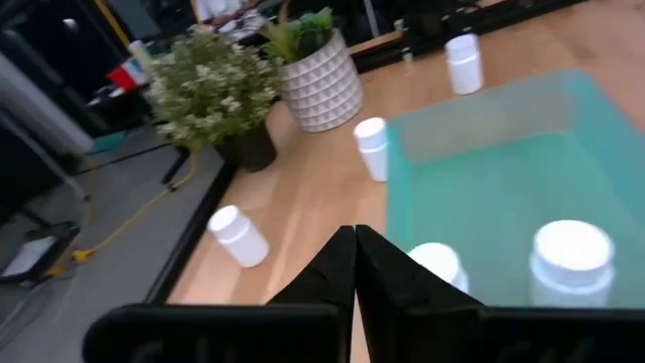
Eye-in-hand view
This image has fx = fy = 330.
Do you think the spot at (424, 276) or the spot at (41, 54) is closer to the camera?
The spot at (424, 276)

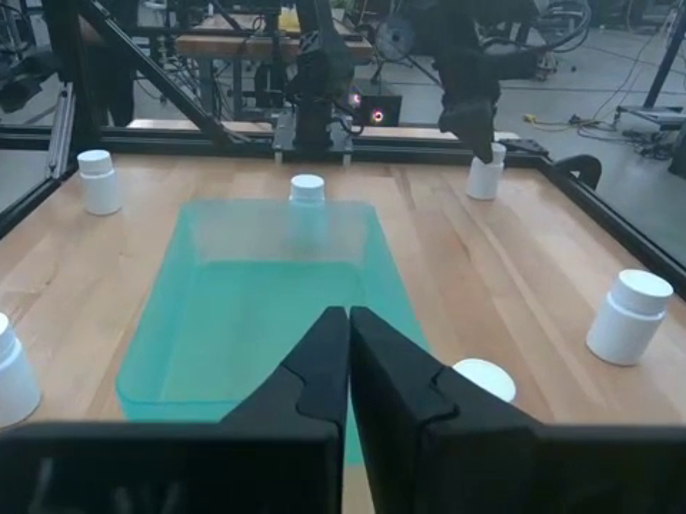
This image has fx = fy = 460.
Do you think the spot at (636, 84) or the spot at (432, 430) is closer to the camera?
The spot at (432, 430)

